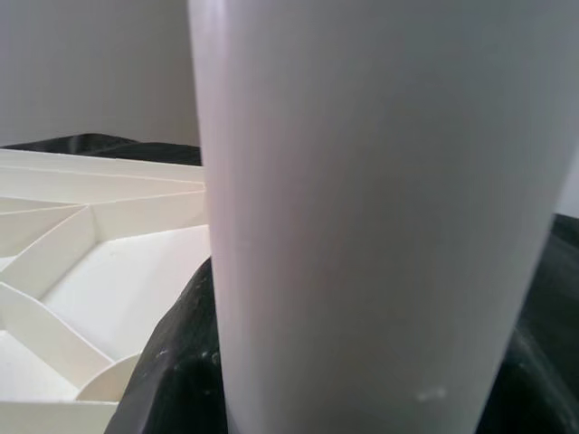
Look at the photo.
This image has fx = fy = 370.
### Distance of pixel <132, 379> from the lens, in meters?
0.060

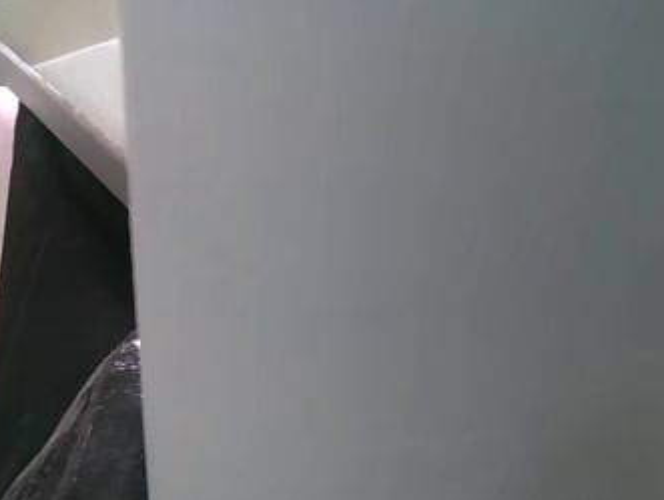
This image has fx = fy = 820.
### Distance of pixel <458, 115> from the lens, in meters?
0.048

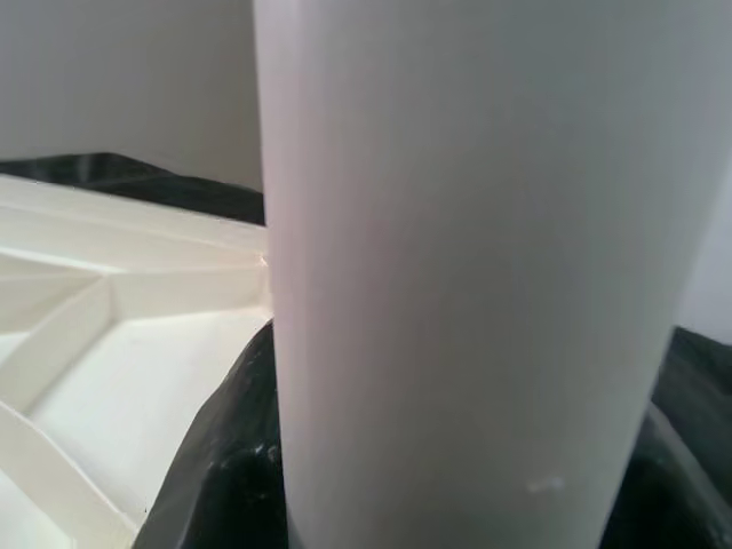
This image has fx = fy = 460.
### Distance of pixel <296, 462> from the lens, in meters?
0.058

